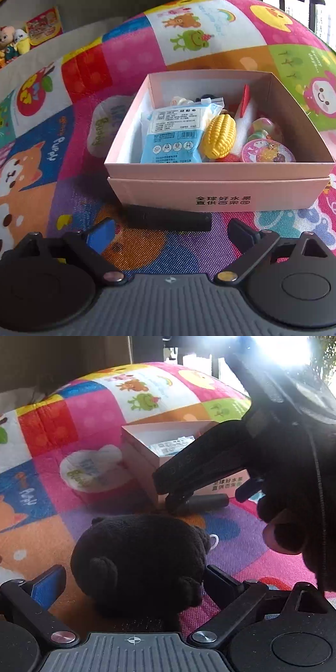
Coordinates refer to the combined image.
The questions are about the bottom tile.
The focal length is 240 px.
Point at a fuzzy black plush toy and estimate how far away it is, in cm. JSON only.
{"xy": [139, 554], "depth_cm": 12.1}
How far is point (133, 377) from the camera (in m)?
0.53
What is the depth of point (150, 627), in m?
0.14
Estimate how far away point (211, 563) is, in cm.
21.0
